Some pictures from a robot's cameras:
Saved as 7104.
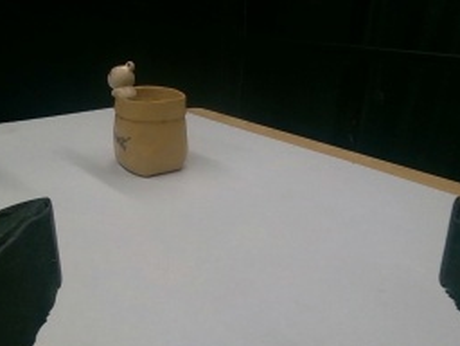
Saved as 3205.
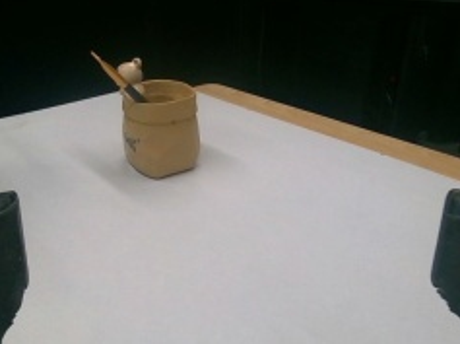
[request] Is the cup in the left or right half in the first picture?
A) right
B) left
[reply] B)
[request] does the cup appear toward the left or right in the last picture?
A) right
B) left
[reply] B)
